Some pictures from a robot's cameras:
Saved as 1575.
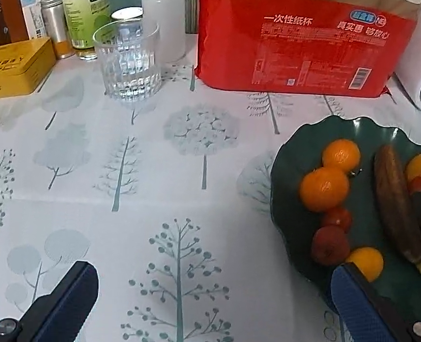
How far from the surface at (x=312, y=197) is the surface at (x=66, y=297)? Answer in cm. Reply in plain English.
My estimate is 20.4 cm.
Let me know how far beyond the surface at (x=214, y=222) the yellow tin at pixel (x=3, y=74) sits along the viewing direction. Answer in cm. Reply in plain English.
9.1 cm farther.
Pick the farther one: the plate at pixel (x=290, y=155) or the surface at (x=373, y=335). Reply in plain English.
That would be the plate at pixel (x=290, y=155).
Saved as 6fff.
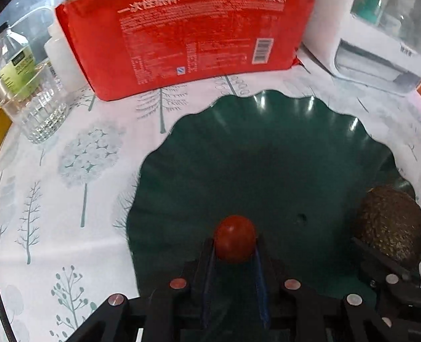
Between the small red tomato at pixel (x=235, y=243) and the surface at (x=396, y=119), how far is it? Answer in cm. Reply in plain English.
Just about 32.4 cm.
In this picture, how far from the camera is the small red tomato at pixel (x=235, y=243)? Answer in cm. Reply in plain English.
The small red tomato at pixel (x=235, y=243) sits about 10.3 cm away.
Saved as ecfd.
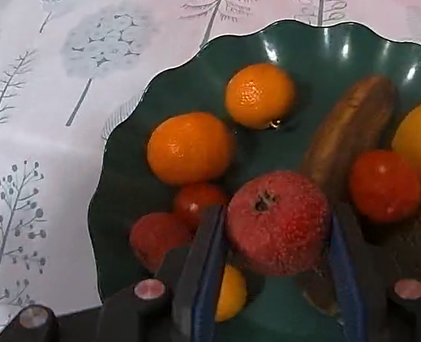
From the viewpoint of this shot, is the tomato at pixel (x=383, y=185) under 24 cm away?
Yes
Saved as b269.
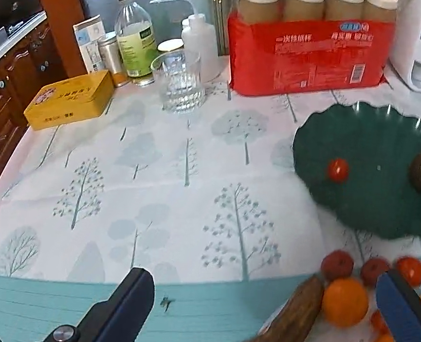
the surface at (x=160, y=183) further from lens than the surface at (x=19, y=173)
No
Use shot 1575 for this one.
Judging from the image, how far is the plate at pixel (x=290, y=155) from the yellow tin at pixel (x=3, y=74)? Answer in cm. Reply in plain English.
roughly 41.2 cm
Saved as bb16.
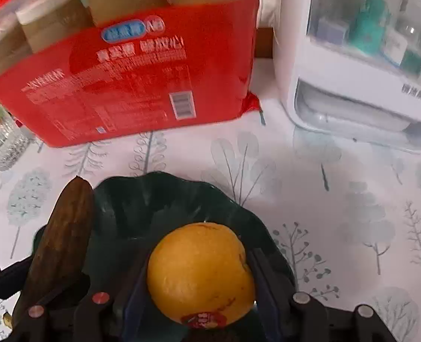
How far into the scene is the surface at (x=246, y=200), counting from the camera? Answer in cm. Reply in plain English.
It's 20.4 cm away.
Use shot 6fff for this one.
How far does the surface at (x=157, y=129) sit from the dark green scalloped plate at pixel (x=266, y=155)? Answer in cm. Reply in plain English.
That's roughly 10.8 cm.
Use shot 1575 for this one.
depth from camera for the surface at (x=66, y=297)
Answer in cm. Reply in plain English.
8.3 cm or so.
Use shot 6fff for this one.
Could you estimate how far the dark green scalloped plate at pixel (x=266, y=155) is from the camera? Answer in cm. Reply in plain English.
Roughly 16.6 cm.
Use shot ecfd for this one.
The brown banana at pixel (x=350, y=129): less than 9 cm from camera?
No
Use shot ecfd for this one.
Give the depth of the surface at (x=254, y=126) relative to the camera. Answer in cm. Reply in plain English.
Looks like 21.9 cm.
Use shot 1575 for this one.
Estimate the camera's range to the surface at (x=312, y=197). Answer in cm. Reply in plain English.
Roughly 23.7 cm.
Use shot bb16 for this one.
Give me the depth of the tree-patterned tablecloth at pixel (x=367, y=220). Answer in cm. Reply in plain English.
18.3 cm, roughly.
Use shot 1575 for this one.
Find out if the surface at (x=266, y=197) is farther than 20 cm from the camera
Yes
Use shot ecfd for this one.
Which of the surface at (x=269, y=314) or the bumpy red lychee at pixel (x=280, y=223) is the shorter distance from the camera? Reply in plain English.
The bumpy red lychee at pixel (x=280, y=223), it seems.
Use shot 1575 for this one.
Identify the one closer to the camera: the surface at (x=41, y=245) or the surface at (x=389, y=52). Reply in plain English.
The surface at (x=41, y=245), I think.
